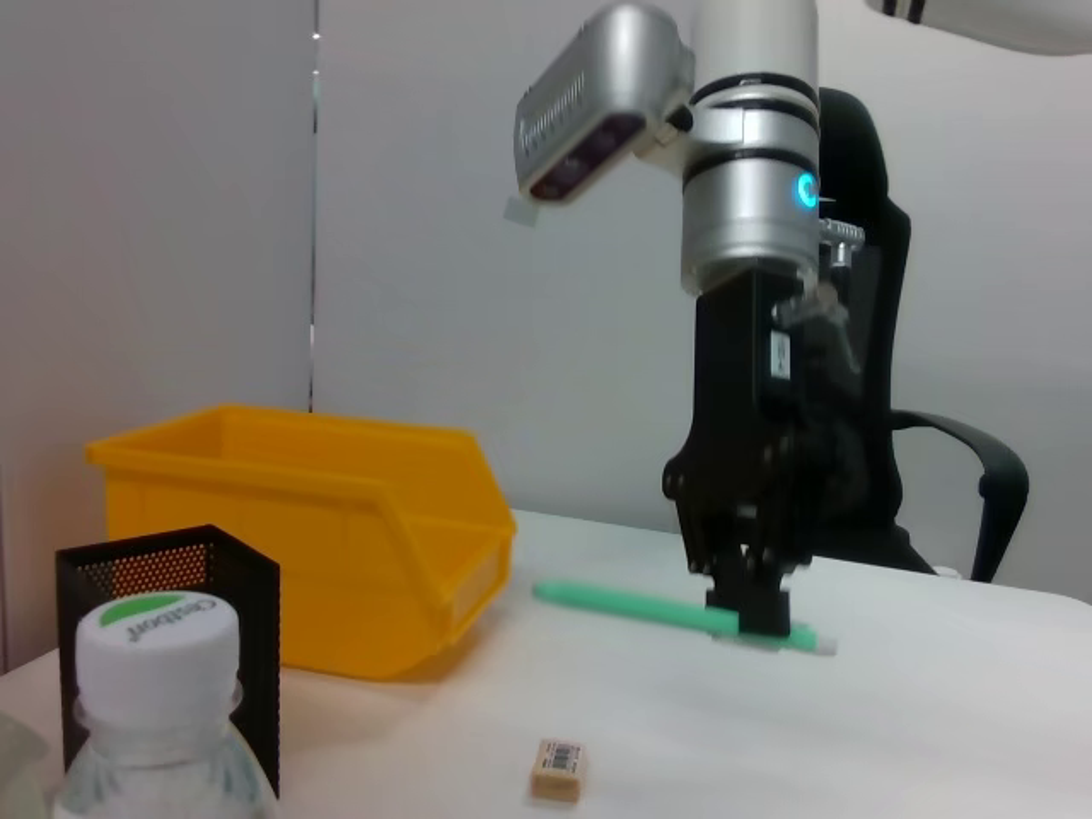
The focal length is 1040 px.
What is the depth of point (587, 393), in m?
0.915
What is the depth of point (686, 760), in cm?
51.6
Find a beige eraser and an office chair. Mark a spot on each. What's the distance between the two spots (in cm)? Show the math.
Beige eraser: at (560, 766), depth ~ 47.9 cm
Office chair: at (882, 376), depth ~ 184.8 cm
Difference in the image plane ~ 64.7 cm
Depth difference = 184.8 - 47.9 = 136.9 cm
Total distance = sqrt(difference in the image plane**2 + depth difference**2) = sqrt(64.7**2 + 136.9**2) = 151.4 cm
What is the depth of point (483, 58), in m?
0.883
